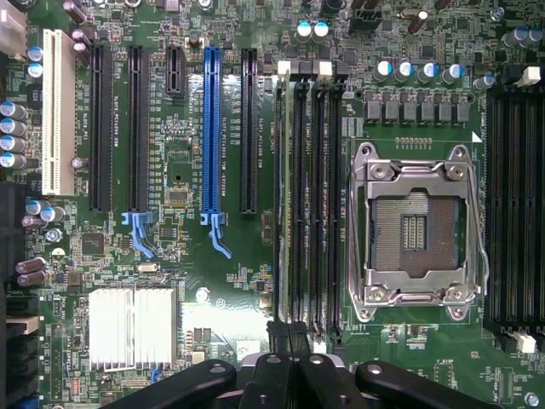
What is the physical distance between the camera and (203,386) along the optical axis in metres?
0.093

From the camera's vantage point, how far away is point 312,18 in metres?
0.196

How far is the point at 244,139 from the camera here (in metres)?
0.192

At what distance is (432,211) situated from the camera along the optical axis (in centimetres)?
19.6

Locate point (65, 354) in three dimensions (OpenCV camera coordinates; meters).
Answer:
(-0.119, 0.084, 0.190)

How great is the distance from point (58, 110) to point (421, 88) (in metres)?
0.204

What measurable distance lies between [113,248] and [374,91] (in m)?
0.177

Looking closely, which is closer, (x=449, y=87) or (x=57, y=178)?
(x=57, y=178)

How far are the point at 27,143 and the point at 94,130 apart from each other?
0.129 feet

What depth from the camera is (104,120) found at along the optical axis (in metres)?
0.189

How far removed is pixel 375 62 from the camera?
197 mm

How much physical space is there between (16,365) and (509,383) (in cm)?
28.4

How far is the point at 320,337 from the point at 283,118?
127mm

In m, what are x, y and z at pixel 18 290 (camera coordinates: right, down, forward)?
(-0.144, 0.046, 0.188)

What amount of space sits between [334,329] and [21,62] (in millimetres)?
234

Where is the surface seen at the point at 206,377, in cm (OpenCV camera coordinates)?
(-1.9, 4.8, 9.6)

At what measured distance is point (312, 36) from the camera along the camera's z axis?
192mm

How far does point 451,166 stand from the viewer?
0.194 meters

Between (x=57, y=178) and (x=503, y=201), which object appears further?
(x=503, y=201)

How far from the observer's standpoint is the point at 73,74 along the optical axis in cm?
18.5
